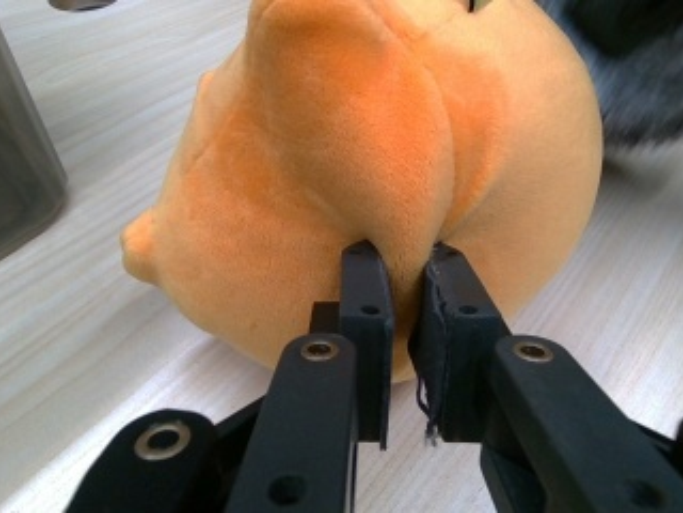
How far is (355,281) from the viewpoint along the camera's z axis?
87 mm

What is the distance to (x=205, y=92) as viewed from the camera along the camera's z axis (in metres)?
0.12

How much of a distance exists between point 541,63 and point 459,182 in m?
0.03

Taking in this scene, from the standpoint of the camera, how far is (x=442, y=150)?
0.09 metres

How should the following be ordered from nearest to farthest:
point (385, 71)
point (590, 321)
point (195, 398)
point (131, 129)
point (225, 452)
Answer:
point (225, 452)
point (385, 71)
point (195, 398)
point (590, 321)
point (131, 129)

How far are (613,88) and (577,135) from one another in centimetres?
9.4

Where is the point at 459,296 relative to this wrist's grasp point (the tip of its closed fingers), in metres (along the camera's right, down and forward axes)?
(0.007, -0.001, -0.032)

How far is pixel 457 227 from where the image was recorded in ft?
0.33

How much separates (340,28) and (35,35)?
31.8 centimetres

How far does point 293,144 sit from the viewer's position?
92 millimetres

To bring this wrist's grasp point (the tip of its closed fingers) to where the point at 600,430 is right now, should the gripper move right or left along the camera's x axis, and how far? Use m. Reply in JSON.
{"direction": "right", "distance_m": 0.017}

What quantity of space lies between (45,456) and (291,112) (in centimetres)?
14.0

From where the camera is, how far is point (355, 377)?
0.217 feet

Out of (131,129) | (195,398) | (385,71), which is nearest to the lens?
(385,71)

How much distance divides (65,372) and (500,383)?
0.16 m

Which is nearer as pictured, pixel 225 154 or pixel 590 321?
pixel 225 154

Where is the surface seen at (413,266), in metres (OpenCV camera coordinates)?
(0.015, 0.002, 0.095)

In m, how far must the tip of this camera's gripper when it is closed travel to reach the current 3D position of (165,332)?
0.11

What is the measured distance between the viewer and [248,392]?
166mm

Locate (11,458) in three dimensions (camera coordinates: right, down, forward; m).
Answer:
(-0.105, 0.064, 0.151)

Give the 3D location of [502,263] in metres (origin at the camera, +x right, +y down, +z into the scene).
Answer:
(0.038, 0.002, 0.109)

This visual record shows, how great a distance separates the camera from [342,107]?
3.42 inches

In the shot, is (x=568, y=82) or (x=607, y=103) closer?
(x=568, y=82)

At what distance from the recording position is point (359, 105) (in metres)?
0.09

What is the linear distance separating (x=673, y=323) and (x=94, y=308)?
23.4cm

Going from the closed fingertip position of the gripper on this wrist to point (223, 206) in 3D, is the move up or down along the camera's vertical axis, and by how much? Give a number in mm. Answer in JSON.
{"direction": "up", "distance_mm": 19}

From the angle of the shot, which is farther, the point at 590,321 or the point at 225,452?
the point at 590,321
